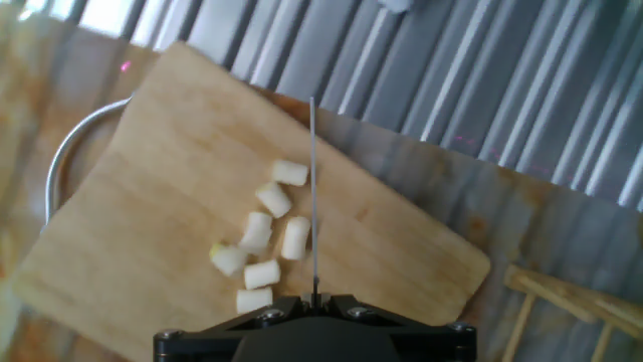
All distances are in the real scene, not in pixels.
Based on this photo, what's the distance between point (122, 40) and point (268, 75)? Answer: Approximately 11.6 cm.
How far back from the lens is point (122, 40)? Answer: Somewhere near 35.7 cm.
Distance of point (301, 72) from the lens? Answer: About 38.4 cm from the camera.
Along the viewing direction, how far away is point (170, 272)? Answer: Roughly 36.8 cm.
